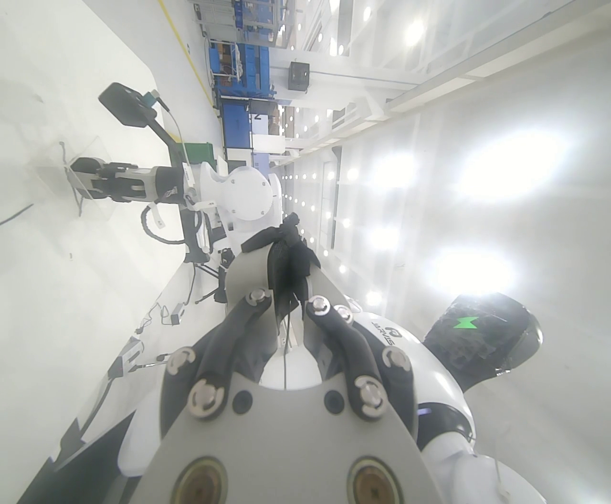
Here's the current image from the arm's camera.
how far away is pixel (121, 481) from the camera in this shot
Answer in a sentence. The depth of pixel (121, 481) is 354 mm.
Compare the depth of pixel (330, 62) and pixel (110, 356); which is closer to the camera? Answer in a sentence. Depth-wise, of pixel (330, 62) and pixel (110, 356), the nearer is pixel (110, 356).
Which is closer: pixel (52, 231), pixel (492, 315)? Answer in a sentence. Of pixel (52, 231) and pixel (492, 315), nearest the camera position is pixel (52, 231).
